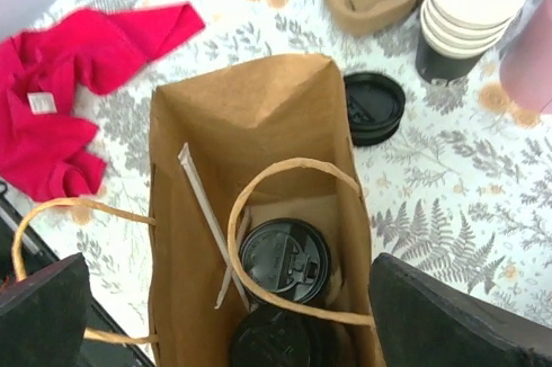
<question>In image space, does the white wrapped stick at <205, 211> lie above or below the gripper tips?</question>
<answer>above</answer>
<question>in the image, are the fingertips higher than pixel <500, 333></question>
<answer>yes</answer>
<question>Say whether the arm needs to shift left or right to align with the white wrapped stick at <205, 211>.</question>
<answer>left</answer>
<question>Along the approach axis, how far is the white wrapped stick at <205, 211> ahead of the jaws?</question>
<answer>about 174 mm</answer>
